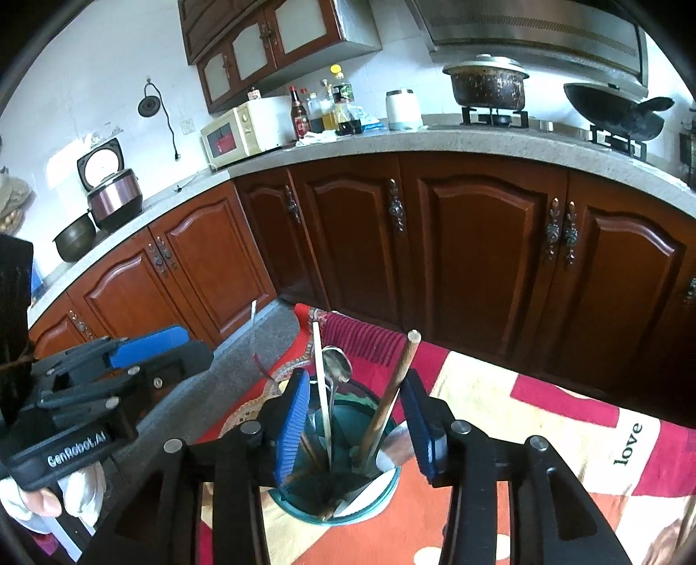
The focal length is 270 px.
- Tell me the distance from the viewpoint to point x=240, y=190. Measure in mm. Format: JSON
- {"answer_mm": 1008}
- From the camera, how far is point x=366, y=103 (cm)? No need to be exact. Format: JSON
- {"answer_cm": 97}
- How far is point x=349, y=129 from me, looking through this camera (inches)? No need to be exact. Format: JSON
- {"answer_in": 30}
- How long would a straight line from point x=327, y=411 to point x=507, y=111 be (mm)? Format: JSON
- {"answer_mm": 859}
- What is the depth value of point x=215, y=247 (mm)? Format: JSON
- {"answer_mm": 1038}
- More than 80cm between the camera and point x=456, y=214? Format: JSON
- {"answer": false}
